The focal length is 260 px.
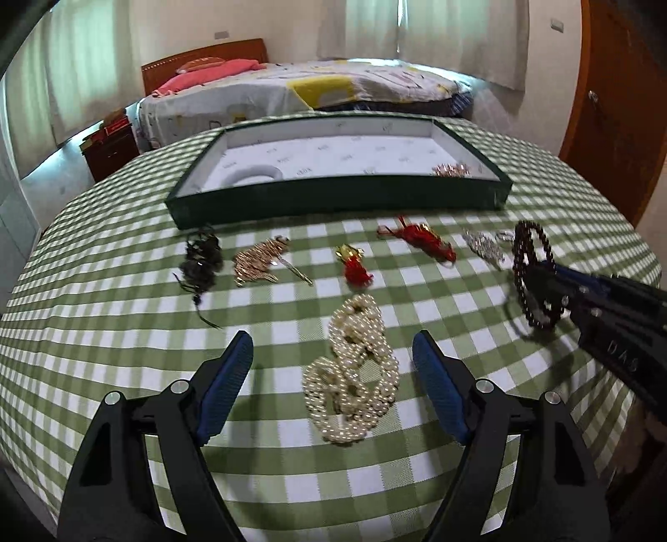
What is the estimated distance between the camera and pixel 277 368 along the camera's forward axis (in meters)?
0.127

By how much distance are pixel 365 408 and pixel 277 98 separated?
0.647 metres

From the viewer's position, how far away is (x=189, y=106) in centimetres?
80.1

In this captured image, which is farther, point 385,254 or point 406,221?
point 406,221

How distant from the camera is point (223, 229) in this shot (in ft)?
0.680

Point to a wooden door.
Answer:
(616, 104)

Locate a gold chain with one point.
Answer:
(259, 262)

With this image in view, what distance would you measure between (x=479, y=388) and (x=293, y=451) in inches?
3.38

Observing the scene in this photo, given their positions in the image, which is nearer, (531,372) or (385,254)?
(531,372)

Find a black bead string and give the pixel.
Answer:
[200,259]

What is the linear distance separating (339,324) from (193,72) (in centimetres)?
233.6

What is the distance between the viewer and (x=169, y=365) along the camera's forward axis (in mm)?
124

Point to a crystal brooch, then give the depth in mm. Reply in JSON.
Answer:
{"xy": [483, 246], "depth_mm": 187}

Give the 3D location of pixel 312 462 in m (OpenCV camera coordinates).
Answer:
(-0.010, 0.088, 0.094)

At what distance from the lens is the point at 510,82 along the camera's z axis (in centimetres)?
95.7

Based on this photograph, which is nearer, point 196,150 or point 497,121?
point 196,150

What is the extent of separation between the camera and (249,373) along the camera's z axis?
0.125 metres

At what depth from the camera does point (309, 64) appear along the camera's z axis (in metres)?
1.456

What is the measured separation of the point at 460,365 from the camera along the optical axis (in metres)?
0.085

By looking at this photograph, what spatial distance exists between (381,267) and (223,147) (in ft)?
1.001

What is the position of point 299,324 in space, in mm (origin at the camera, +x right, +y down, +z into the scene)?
(-20, 32, 146)

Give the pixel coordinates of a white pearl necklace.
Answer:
(354, 370)
